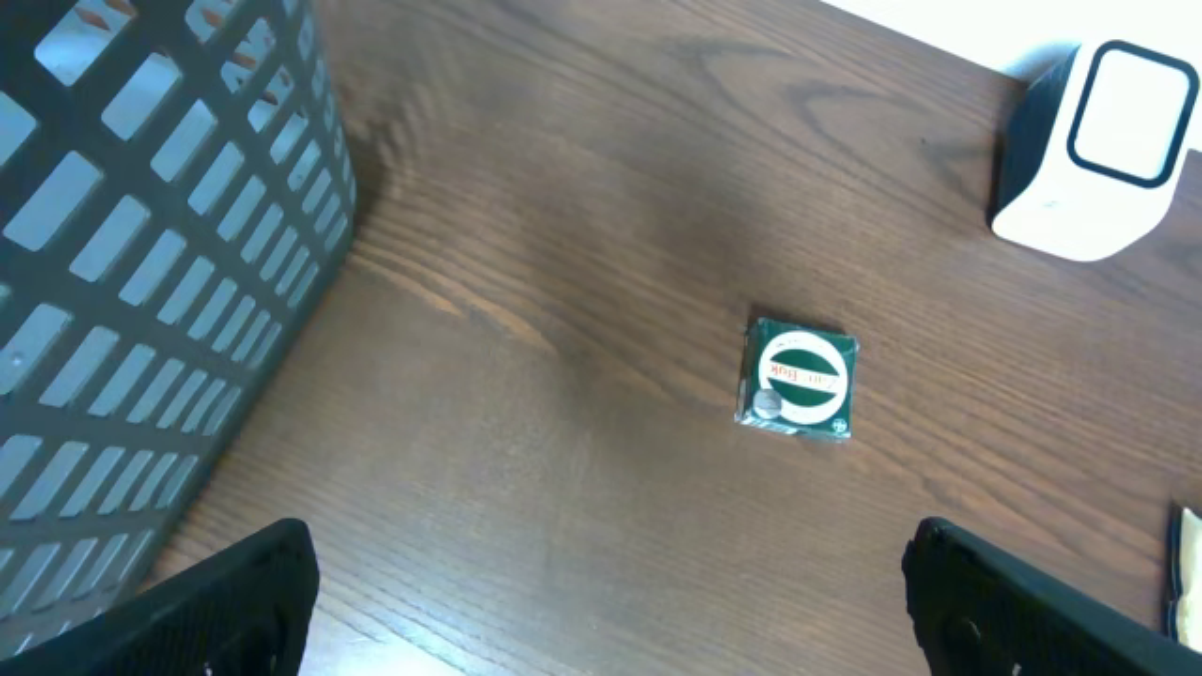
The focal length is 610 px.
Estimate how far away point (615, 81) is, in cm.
44.1
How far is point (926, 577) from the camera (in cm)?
8.5
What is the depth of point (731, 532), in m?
0.36
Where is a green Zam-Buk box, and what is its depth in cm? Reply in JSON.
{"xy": [799, 359], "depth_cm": 36.6}
